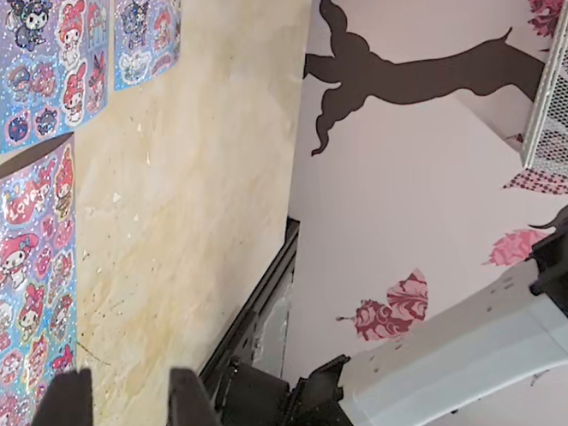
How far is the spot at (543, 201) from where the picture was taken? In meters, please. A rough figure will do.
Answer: Roughly 0.83 m
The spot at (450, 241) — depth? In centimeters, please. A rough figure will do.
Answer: Roughly 88 cm
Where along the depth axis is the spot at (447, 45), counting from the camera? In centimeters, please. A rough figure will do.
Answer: Roughly 79 cm
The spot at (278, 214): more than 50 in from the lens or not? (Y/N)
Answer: N
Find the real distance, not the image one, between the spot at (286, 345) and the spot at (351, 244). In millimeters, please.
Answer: Roughly 202 mm
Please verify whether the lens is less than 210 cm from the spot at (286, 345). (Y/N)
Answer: Y
